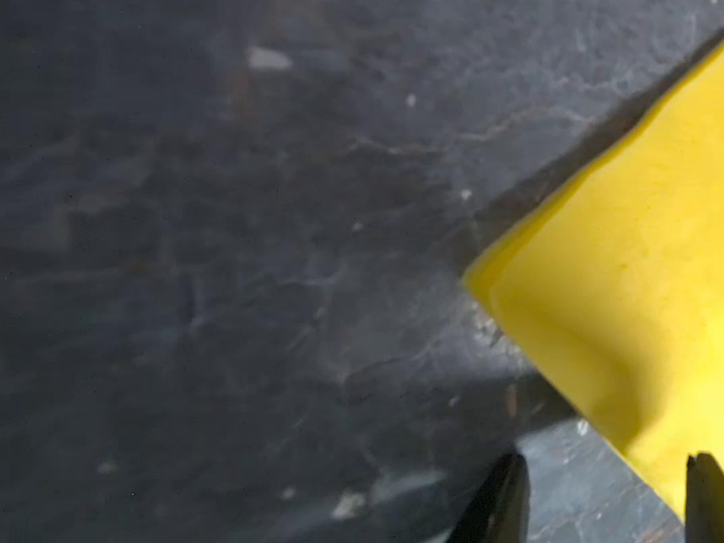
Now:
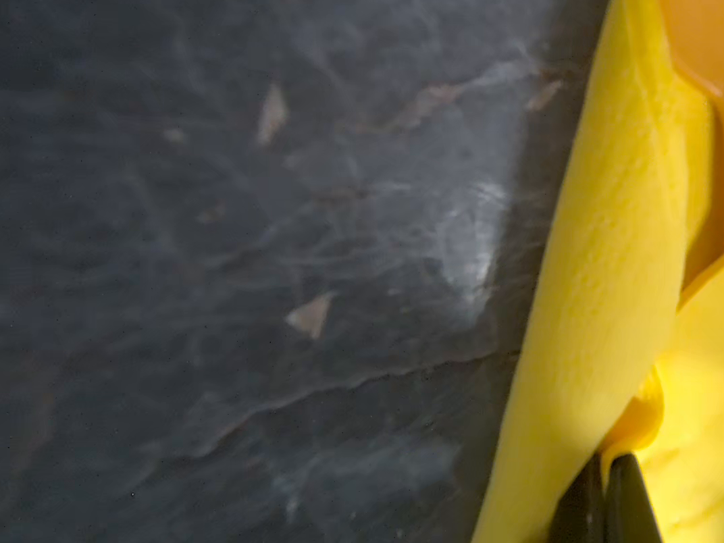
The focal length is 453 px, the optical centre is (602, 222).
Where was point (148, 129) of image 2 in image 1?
out of view
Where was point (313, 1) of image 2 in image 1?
out of view
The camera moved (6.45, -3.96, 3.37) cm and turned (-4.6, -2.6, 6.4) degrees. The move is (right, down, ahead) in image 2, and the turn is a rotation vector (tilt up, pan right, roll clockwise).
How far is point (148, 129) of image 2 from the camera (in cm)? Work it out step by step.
Match in image 1: out of view, so can't triangulate
Estimated depth ≈ 4.6 cm
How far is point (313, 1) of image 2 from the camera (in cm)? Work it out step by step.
Match in image 1: out of view, so can't triangulate
Estimated depth ≈ 5.0 cm
